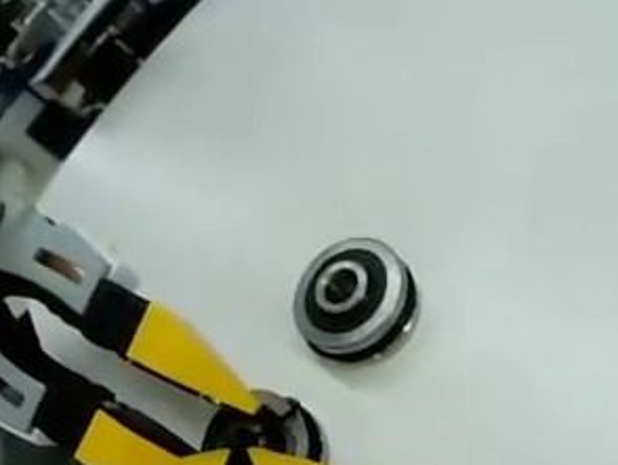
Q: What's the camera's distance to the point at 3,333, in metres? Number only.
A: 0.146
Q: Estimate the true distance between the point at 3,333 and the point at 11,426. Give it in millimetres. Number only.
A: 42
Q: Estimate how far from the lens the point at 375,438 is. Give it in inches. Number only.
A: 5.2
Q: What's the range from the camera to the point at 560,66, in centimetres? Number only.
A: 17.1
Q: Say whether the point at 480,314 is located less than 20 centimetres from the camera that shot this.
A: Yes.
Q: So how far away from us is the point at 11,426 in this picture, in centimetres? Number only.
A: 12.3
